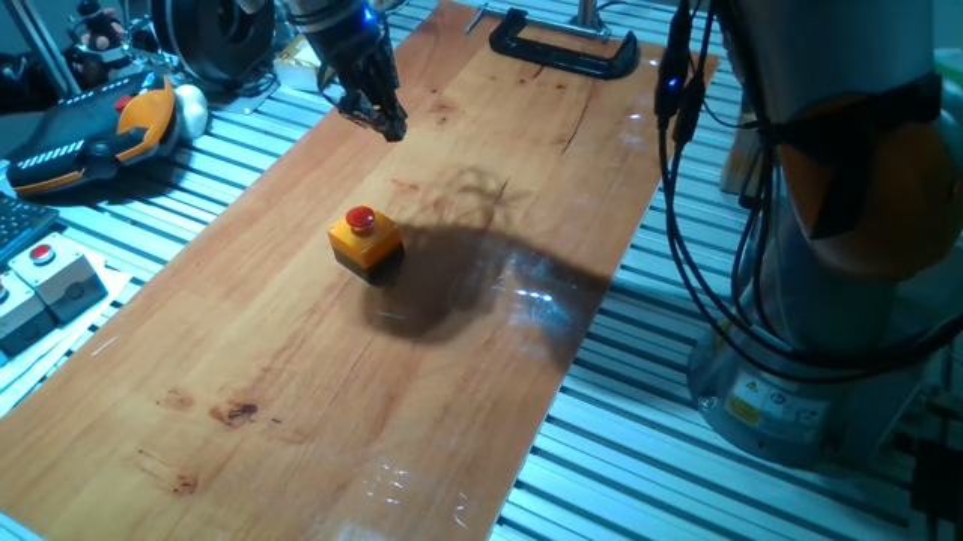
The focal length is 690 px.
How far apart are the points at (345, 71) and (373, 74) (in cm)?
3.7
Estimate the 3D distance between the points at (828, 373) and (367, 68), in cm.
57.0
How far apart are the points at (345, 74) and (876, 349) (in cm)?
60.1
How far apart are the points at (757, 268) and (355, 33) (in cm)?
47.7
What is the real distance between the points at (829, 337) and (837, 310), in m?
0.027
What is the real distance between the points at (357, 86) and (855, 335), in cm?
56.3
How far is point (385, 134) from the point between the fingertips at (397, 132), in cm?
2.5
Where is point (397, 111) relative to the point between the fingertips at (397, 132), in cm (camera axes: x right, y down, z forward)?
0.2, -2.2, -1.9
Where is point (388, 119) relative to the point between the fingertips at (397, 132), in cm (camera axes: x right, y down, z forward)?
-0.7, -1.0, -3.3
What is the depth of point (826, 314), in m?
0.653
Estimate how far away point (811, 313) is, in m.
0.658
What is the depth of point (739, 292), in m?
0.717
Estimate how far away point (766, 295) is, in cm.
68.4
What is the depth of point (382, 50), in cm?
81.8
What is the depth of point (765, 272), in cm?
69.1
